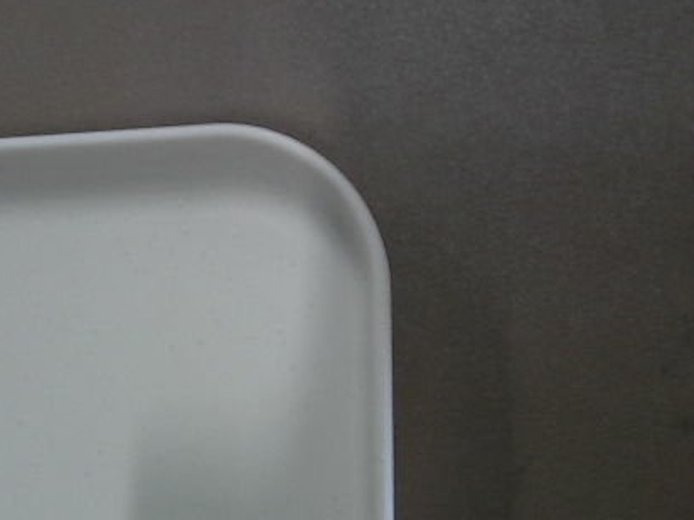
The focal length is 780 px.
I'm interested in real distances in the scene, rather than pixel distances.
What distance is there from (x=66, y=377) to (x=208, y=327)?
0.03 meters

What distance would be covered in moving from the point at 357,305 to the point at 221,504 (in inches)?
2.01

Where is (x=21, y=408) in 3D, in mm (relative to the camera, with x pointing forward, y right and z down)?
(168, -72, 33)

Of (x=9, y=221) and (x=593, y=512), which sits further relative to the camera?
(x=9, y=221)

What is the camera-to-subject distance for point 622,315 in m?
0.15

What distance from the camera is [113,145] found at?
6.59 inches

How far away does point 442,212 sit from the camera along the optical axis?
0.16 m

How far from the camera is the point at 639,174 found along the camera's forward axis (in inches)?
6.14

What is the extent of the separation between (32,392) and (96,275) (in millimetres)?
30

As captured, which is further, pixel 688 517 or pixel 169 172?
pixel 169 172

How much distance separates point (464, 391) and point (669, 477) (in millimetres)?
41

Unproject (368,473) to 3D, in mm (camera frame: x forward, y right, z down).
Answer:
(157, 4, 44)

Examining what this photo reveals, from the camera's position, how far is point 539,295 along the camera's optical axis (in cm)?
15.5

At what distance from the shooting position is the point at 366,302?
0.526 feet

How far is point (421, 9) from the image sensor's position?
166mm

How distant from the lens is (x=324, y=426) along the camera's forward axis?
6.30 inches

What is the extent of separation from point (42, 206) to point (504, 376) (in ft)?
0.35

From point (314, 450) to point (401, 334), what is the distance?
0.100 ft

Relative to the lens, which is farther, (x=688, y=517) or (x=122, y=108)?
(x=122, y=108)

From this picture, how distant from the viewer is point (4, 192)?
17.3cm

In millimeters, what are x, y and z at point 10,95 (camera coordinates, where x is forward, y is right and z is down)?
(177, -77, -38)
